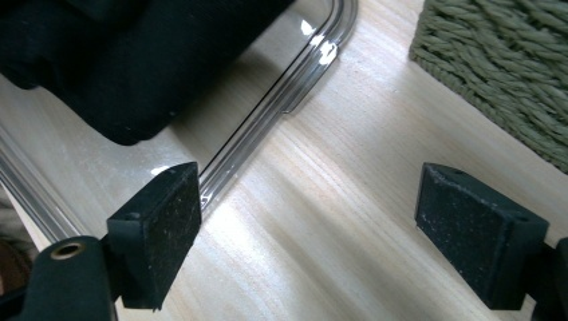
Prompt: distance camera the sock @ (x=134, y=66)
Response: 10.3 cm

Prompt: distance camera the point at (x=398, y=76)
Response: 13.8 cm

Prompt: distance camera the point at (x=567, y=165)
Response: 11.0 cm

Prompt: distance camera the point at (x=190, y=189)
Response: 8.0 cm

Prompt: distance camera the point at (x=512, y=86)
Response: 10.2 cm

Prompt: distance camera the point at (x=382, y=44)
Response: 14.3 cm

